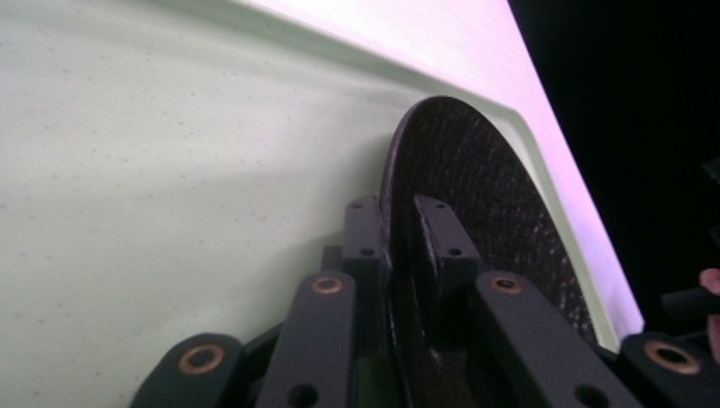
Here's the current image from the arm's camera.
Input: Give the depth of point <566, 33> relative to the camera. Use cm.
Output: 100.1 cm
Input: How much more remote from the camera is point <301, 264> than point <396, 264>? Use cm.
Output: 2.2 cm
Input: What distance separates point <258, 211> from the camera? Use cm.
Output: 10.7 cm
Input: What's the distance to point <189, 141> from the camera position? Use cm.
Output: 9.8 cm
